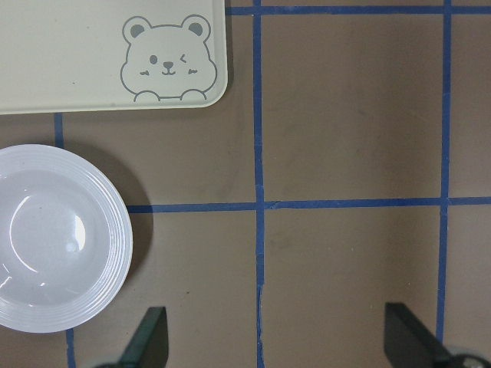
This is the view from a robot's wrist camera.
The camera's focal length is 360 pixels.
> Is the tool center point of the end effector to the left of the round plate seen at 67,238? Yes or no?
no
> are your jaws right of the tray seen at 77,55? Yes or no?
yes
> Quick question: up or down in the image to get the gripper closer to the tray seen at 77,55?
up
